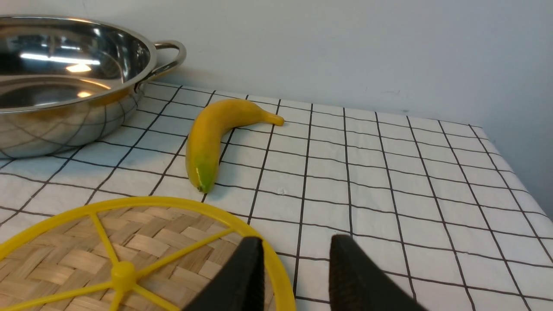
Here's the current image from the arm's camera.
Q1. Less than 200 mm between the lens and the surface at column 109, row 186? Return a boolean.
A1. False

Q2. Find the depth of the surface at column 496, row 140. Use millimetres. Roughly is fine. Use a full sentence.
A2. The surface at column 496, row 140 lies at roughly 620 mm from the camera.

Q3. What's the depth to the surface at column 503, row 151 in millimetres? Roughly is fine. Use a full sentence.
A3. The distance between the lens and the surface at column 503, row 151 is 631 mm.

Q4. Find the distance between the surface at column 424, row 210 and the camera. Use millimetres. Roughly is fine. Use a full sentence.
A4. Measured from the camera, the surface at column 424, row 210 is 421 mm away.

Q5. The surface at column 72, row 285 and the surface at column 466, row 69: which is further from the camera? Use a full sentence.
A5. Of the two, the surface at column 72, row 285 and the surface at column 466, row 69, the farther is the surface at column 466, row 69.

Q6. Camera-to-surface at column 380, row 219 range in millimetres? Roughly is fine. Use a full sentence.
A6. The depth of the surface at column 380, row 219 is 402 mm.

